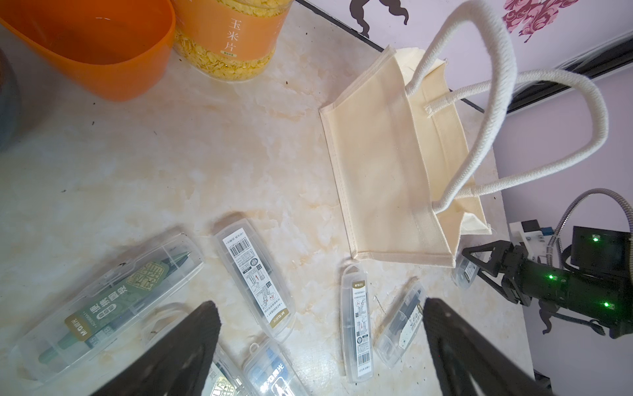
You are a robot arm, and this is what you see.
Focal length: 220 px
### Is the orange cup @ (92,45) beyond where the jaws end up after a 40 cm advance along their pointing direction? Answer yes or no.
no

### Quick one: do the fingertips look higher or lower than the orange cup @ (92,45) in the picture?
lower

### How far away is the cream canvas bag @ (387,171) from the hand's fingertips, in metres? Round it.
about 0.21 m

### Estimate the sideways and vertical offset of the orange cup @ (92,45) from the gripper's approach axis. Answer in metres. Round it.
left: 0.24 m, up: 0.11 m

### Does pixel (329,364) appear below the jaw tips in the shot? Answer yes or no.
yes

